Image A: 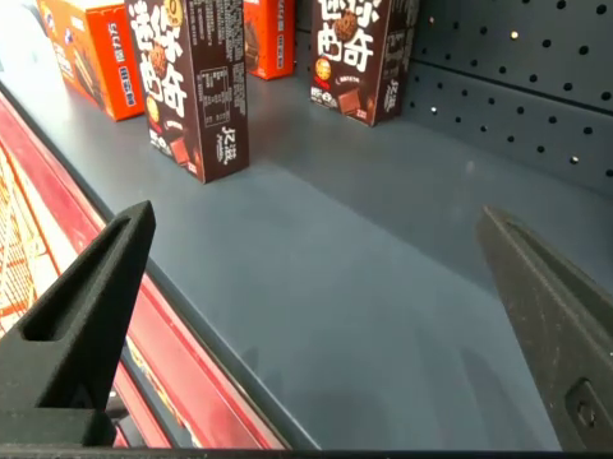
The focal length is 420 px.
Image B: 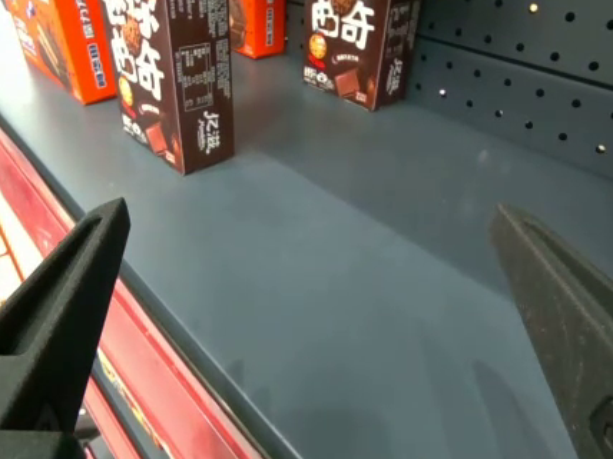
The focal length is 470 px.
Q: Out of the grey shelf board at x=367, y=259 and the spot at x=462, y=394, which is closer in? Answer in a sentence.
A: The closer one is the spot at x=462, y=394.
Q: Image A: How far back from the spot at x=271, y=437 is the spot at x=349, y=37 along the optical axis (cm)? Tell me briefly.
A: About 26.2 centimetres.
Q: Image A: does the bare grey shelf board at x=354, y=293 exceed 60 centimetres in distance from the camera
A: no
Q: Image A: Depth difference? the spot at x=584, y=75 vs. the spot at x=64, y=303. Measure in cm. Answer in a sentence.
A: I'd say 27.2 centimetres.
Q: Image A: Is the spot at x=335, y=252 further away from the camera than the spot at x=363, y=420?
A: yes
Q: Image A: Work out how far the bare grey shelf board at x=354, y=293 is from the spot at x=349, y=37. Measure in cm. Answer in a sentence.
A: I'd say 30.9 centimetres.
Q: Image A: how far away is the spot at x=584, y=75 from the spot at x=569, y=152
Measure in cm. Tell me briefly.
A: Somewhere around 6.3 centimetres.
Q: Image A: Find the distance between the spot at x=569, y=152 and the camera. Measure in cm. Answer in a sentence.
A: It's about 37.5 centimetres away.
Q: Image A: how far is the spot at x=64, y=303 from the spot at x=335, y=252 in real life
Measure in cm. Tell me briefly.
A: About 21.5 centimetres, straight-line.
